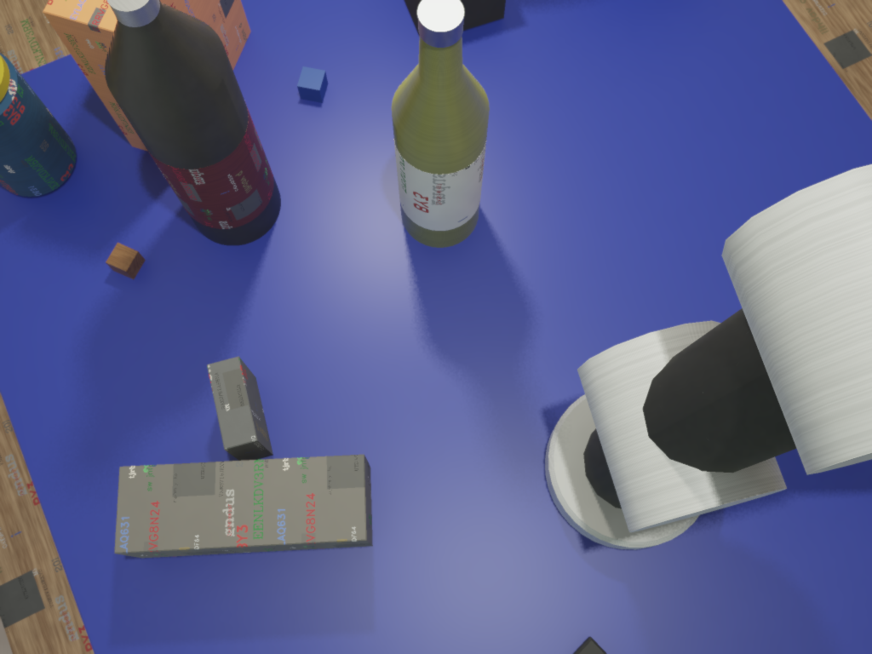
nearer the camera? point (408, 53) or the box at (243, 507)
the box at (243, 507)
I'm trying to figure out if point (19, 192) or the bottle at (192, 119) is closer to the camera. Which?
the bottle at (192, 119)
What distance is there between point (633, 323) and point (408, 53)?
about 36.4cm
